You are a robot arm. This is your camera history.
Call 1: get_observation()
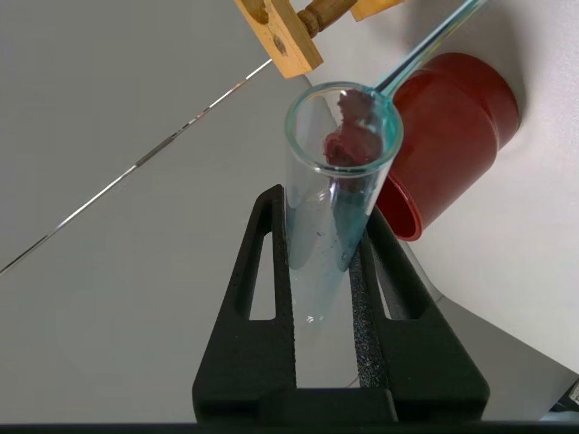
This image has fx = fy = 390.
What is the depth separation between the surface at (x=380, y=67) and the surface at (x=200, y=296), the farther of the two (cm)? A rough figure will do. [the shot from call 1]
14 cm.

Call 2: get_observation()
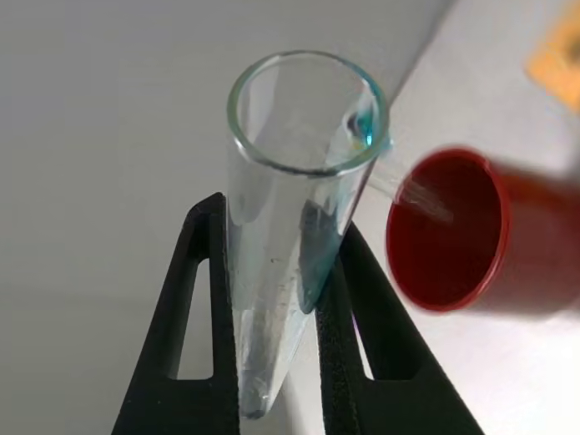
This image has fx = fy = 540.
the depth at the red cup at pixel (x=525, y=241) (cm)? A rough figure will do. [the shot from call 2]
25 cm.

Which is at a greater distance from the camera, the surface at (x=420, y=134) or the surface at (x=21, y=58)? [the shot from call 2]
The surface at (x=420, y=134).

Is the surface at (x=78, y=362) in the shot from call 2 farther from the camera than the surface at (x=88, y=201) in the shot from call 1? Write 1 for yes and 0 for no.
1

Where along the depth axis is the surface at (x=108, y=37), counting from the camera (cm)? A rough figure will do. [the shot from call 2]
38 cm.

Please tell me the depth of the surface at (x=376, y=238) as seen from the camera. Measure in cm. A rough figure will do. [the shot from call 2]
47 cm.

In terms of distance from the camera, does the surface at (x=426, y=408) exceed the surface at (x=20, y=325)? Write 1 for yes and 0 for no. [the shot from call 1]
0

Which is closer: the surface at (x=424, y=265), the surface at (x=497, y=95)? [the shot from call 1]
The surface at (x=497, y=95).

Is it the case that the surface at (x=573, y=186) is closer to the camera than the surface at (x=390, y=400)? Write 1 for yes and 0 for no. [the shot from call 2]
0

